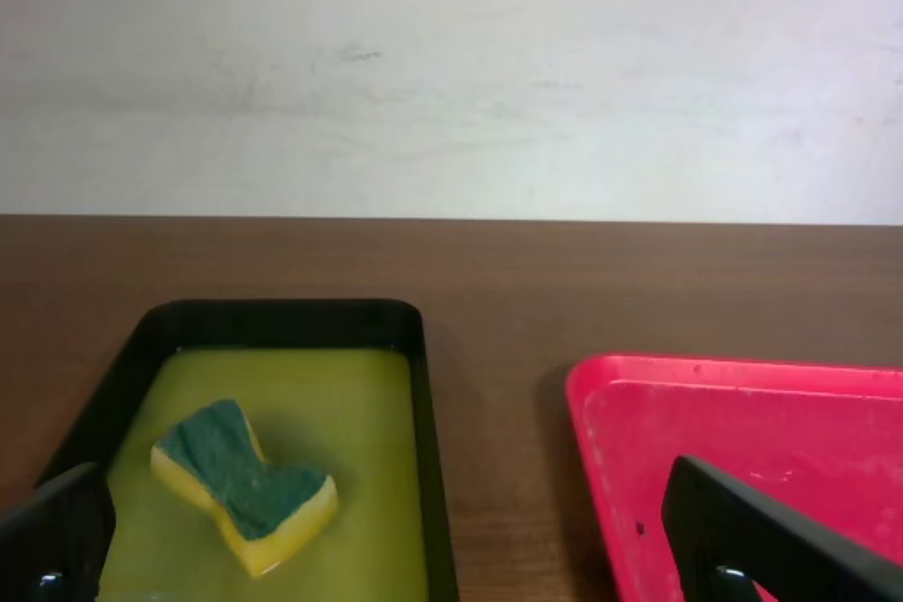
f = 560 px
Query: How far in front of the tool tip does the red tray at (824, 435) sit along the gripper's pointing direction, ignoring sideways offset? Reply in plain English.
Result: Something like 7.8 inches.
Query: The sponge at (270, 504): offset from the fingertips, in the hand frame? Reply in plain English.
Result: Roughly 2.2 inches to the left, 5.2 inches down and 4.7 inches forward.
Query: How much left-right adjustment before the fingers are lined up with the red tray at (824, 435)? Reply in plain English.
Result: 10.4 inches to the right or so.
